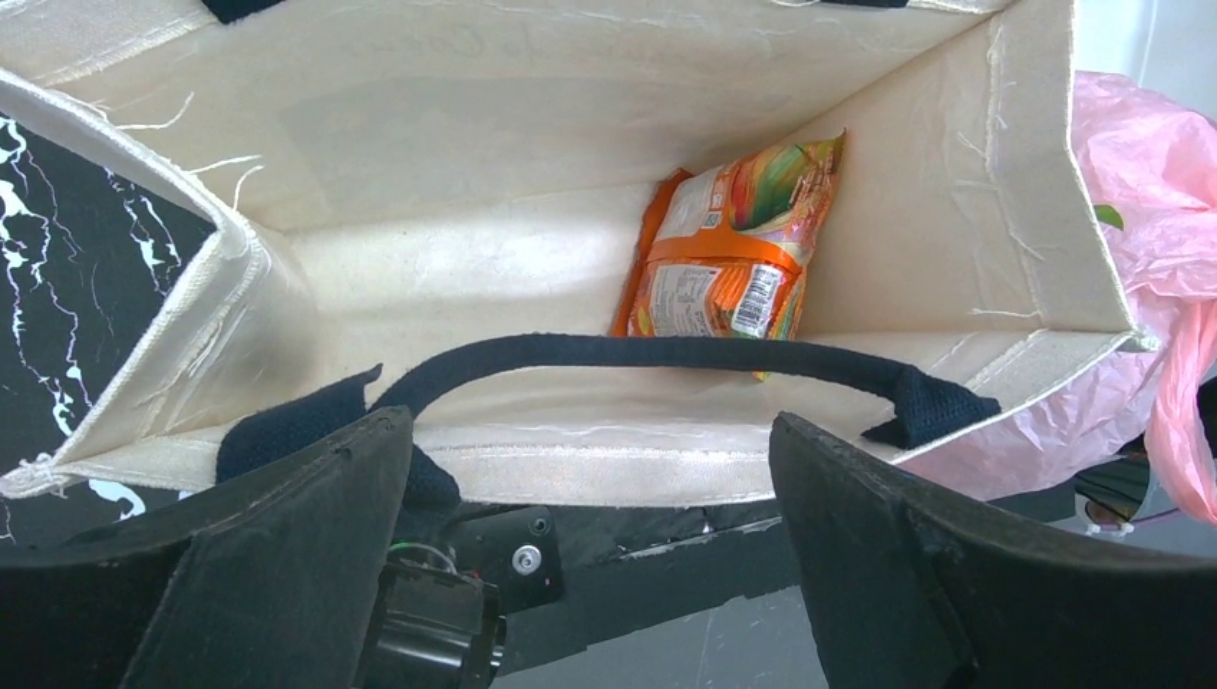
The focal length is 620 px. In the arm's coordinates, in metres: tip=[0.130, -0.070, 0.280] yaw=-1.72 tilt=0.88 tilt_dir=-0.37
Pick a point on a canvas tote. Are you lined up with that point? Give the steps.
Canvas tote: at (428, 147)
Going straight down, the gripper lands at: (487, 365)
Gap right in the image ~ -0.037 m
Gap up in the image ~ 0.116 m
Image right, in the arm's axes = (cos(yaw), sin(yaw)) = (cos(-1.72), sin(-1.72)) = (-0.149, -0.989)
Image up, in the arm's axes = (-sin(yaw), cos(yaw)) = (0.989, -0.149)
Move = gap right * image right + gap up * image up = -0.037 * (-0.149, -0.989) + 0.116 * (0.989, -0.149) = (0.120, 0.019) m
Target = tip + move = (0.130, -0.070) + (0.120, 0.019) = (0.250, -0.051) m
Distance to move = sqrt(0.120**2 + 0.019**2) = 0.121 m
Lined up (within 0.02 m)? 0.121 >= 0.02, so no
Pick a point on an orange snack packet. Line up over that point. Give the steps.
Orange snack packet: at (732, 221)
Going straight down, the gripper lands at: (487, 365)
Gap right in the image ~ 0.130 m
Gap up in the image ~ 0.085 m
Image right, in the arm's axes = (cos(yaw), sin(yaw)) = (cos(-1.72), sin(-1.72)) = (-0.149, -0.989)
Image up, in the arm's axes = (-sin(yaw), cos(yaw)) = (0.989, -0.149)
Move = gap right * image right + gap up * image up = 0.130 * (-0.149, -0.989) + 0.085 * (0.989, -0.149) = (0.065, -0.141) m
Target = tip + move = (0.130, -0.070) + (0.065, -0.141) = (0.195, -0.211) m
Distance to move = sqrt(0.065**2 + (-0.141)**2) = 0.155 m
Lined up before moving (within 0.02 m)? 0.155 >= 0.02, so no
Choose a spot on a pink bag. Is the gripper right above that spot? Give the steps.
Pink bag: at (1143, 139)
Going straight down, the gripper lands at: (487, 365)
Gap right in the image ~ 0.297 m
Gap up in the image ~ 0.116 m
Image right, in the arm's axes = (cos(yaw), sin(yaw)) = (cos(-1.72), sin(-1.72)) = (-0.149, -0.989)
Image up, in the arm's axes = (-sin(yaw), cos(yaw)) = (0.989, -0.149)
Move = gap right * image right + gap up * image up = 0.297 * (-0.149, -0.989) + 0.116 * (0.989, -0.149) = (0.070, -0.311) m
Target = tip + move = (0.130, -0.070) + (0.070, -0.311) = (0.200, -0.381) m
Distance to move = sqrt(0.070**2 + (-0.311)**2) = 0.319 m
Lined up (within 0.02 m)? 0.319 >= 0.02, so no
